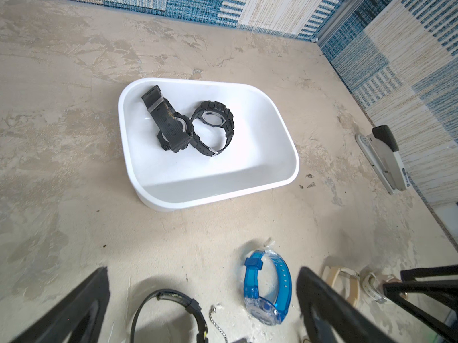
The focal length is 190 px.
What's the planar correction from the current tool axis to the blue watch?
The end effector points straight at the blue watch after shifting 2.9 in right and 5.7 in down.
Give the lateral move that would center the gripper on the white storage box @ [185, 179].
The side-to-side move that centers the gripper on the white storage box is 1.0 in left.
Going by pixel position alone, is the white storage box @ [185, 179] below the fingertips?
No.
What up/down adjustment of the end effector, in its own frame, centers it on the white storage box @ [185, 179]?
The up/down move of the end effector in its own frame that lines it up with the white storage box @ [185, 179] is 2.0 in down.
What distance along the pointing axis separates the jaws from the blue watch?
Counting only the direction the gripper points, the blue watch is ahead of the jaw tips by 2.3 in.
